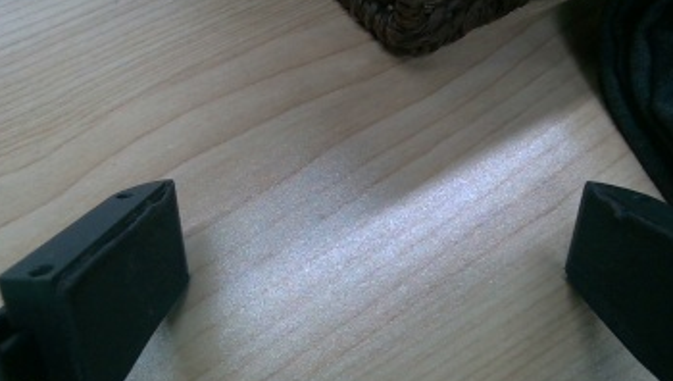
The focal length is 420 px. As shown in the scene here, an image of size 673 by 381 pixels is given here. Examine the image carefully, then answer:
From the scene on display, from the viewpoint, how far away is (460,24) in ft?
0.398

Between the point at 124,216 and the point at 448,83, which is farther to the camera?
the point at 448,83

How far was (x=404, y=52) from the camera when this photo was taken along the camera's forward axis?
12.6 cm

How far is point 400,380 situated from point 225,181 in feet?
0.211

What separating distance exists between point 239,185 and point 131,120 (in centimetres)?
3.8

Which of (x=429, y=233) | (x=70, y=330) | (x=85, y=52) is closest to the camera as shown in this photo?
(x=70, y=330)

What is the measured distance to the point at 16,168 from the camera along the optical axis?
0.113m

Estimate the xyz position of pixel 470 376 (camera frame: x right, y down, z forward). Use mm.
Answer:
(29, 41, 89)

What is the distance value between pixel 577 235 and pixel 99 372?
0.090 metres

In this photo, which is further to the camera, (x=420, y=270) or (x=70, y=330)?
(x=420, y=270)

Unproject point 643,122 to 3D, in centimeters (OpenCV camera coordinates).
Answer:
(8.2, -1.8, 10.8)

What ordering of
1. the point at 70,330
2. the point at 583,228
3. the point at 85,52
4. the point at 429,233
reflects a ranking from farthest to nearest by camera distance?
the point at 85,52
the point at 429,233
the point at 583,228
the point at 70,330

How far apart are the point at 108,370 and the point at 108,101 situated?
82 mm

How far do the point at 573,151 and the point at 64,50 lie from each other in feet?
0.494

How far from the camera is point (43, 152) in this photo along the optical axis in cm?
11.4

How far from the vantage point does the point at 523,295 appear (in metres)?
0.095

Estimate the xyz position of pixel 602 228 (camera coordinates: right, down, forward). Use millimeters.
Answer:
(50, 7, 77)

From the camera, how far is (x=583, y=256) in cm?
8.2

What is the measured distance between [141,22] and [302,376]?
0.116 meters

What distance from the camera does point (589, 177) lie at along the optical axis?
0.108 m

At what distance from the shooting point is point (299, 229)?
10.4 cm

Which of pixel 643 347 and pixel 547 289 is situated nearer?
pixel 643 347

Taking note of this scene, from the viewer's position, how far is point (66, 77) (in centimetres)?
12.5
